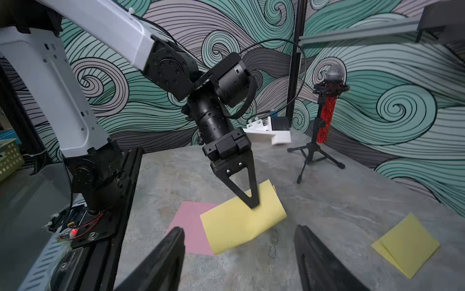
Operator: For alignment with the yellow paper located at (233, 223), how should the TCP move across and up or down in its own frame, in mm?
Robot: 6 mm to the left and 123 mm down
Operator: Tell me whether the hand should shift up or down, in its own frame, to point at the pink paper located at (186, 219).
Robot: down
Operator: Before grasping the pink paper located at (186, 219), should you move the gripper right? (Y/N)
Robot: N
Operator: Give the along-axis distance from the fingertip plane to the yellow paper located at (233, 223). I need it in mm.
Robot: 108 mm
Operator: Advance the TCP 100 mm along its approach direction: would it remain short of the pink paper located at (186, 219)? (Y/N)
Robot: Y
